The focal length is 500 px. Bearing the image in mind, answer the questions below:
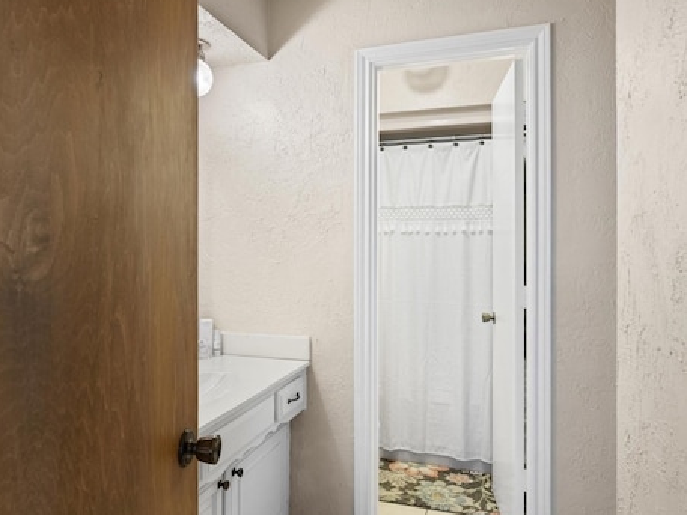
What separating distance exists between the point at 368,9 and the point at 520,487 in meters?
1.98

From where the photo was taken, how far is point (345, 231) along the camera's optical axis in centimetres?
208

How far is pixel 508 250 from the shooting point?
214 cm

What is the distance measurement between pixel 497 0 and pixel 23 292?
1.96 metres

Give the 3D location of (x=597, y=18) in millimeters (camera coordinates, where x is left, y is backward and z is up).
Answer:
(-904, -1816, 852)

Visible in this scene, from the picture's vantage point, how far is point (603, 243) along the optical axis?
1.82 m

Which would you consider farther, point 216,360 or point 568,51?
point 216,360

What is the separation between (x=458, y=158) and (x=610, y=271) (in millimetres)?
1333

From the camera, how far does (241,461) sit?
1751 millimetres

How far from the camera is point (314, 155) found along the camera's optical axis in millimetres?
2122

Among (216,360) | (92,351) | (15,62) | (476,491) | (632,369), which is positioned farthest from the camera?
(476,491)

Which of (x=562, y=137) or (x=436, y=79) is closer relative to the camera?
(x=562, y=137)

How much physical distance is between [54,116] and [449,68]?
2576 mm

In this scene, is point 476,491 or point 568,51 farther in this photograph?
point 476,491

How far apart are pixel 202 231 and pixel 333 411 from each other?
992 millimetres

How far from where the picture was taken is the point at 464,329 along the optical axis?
2941mm

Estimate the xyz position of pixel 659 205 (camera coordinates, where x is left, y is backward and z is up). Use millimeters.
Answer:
(-530, -864, 88)

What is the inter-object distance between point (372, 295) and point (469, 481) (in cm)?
143

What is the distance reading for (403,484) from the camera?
9.04 feet

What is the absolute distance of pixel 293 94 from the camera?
2.15 m

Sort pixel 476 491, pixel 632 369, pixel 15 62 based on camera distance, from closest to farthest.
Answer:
pixel 15 62 < pixel 632 369 < pixel 476 491

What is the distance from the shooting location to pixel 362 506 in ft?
6.79

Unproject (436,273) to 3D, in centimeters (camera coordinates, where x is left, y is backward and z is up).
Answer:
(-55, -300, -9)
